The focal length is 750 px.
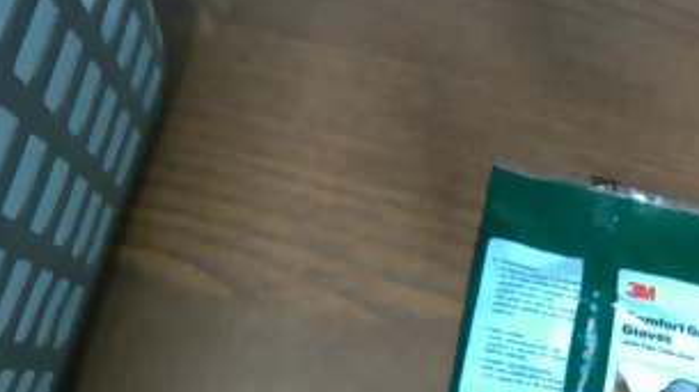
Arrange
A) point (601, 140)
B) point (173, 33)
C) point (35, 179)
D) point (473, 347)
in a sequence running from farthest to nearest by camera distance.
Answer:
point (173, 33), point (601, 140), point (473, 347), point (35, 179)

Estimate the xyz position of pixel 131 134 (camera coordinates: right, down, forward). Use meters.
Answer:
(-0.091, -0.026, 0.347)

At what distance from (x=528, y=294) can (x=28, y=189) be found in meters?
0.222

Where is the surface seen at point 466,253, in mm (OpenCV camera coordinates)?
(61, 30, 383)

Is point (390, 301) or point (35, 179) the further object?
point (390, 301)

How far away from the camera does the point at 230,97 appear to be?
0.413 meters

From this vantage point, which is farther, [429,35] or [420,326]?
[429,35]

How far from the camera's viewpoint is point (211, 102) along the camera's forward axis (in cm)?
41.2

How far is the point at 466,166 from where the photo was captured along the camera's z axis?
39.6 centimetres

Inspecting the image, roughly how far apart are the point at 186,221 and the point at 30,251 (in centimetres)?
12.4

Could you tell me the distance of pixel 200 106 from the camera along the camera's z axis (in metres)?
0.412

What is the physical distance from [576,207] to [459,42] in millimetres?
113

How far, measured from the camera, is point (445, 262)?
38.2 cm

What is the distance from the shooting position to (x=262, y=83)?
414 millimetres

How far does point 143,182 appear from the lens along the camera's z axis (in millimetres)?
402

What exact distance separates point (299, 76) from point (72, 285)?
0.523 feet

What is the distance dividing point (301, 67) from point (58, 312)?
17.6cm

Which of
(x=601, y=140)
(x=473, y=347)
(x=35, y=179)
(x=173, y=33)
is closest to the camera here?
(x=35, y=179)

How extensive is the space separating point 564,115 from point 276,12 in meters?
0.166

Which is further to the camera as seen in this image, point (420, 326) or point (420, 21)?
point (420, 21)

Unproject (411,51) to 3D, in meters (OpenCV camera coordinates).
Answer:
(0.035, -0.079, 0.416)

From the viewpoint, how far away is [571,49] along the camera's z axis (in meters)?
0.413

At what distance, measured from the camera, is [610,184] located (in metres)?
0.388
